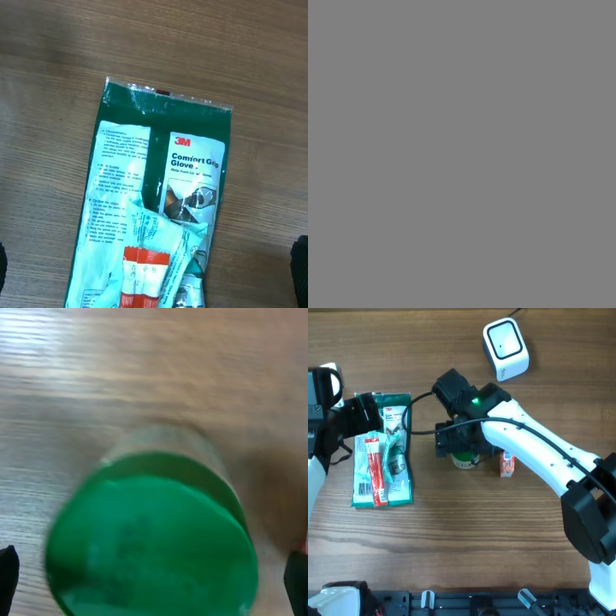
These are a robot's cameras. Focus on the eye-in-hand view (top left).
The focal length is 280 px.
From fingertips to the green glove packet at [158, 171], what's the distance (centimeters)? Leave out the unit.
17.4

